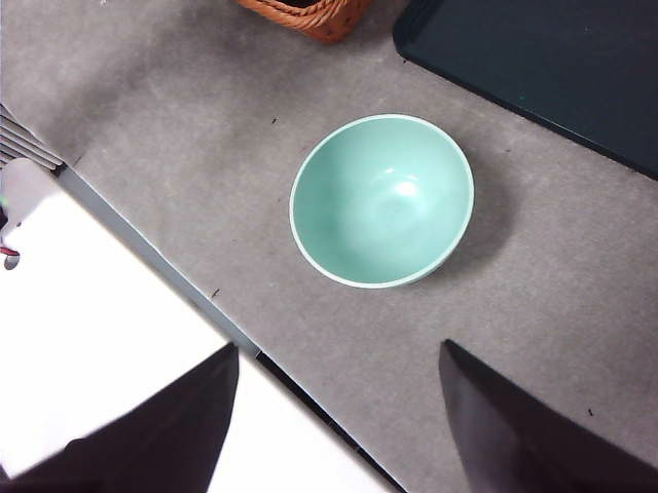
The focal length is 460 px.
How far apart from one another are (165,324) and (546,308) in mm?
287

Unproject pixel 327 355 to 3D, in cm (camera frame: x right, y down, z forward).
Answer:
(-0.7, 8.0, 33.3)

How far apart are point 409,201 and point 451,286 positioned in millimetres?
71

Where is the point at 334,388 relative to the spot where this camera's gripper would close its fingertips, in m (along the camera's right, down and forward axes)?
(-0.003, 0.071, 0.201)

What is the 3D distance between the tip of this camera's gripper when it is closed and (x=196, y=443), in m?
0.042

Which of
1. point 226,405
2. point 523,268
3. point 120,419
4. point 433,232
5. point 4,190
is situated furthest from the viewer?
point 4,190

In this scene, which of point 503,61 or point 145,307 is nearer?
point 503,61

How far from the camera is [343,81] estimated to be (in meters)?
0.402

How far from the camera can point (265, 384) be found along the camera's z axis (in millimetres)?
339

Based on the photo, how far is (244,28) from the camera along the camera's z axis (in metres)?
0.456

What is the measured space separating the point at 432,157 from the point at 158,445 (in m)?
0.275

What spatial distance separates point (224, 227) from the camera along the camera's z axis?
393 millimetres

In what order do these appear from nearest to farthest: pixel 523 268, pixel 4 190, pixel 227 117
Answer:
1. pixel 523 268
2. pixel 227 117
3. pixel 4 190

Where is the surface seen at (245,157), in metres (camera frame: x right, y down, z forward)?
(-0.081, -0.077, 0.409)

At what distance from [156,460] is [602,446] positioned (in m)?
0.073

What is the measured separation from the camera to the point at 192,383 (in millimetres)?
97

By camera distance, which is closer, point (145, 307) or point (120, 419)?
point (120, 419)

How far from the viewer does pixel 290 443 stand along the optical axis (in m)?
0.321

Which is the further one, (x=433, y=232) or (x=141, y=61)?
(x=141, y=61)

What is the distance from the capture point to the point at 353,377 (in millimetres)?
323

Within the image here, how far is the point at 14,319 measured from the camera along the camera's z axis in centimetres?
42.8

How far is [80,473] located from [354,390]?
265mm

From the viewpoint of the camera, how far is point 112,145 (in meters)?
0.461

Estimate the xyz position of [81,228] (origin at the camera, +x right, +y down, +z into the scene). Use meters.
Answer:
(-0.240, -0.016, 0.438)

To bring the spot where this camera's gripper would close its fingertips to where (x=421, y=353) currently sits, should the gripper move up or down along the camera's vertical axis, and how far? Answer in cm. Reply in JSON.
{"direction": "down", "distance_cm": 4.4}

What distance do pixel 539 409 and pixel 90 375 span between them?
39.2cm

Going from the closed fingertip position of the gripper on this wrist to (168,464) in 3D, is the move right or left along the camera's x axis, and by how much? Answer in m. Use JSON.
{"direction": "left", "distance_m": 0.031}
